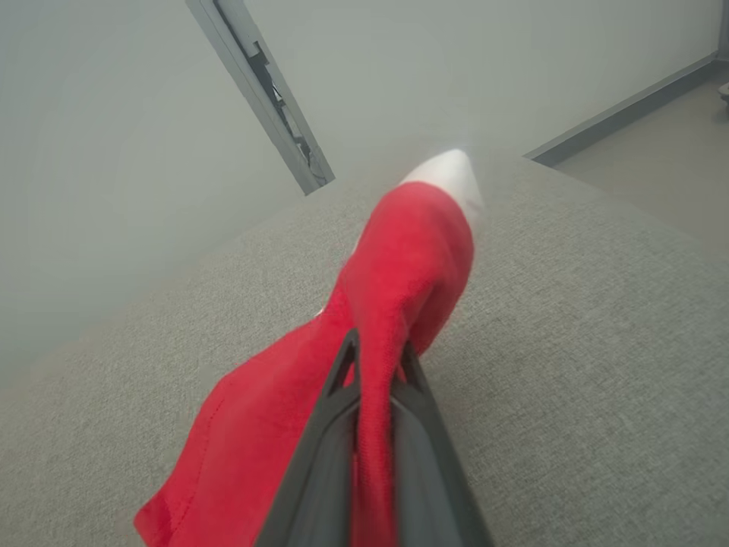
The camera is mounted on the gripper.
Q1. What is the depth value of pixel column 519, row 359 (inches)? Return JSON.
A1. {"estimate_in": 7.3}

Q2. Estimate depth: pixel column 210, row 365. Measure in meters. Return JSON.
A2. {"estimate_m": 0.271}

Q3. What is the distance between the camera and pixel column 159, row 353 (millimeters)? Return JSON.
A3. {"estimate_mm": 313}

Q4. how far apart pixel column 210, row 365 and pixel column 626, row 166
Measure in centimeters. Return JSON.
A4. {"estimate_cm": 86.6}

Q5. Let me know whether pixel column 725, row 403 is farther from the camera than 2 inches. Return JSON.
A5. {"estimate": true}

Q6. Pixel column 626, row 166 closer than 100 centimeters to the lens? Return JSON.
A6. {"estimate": true}

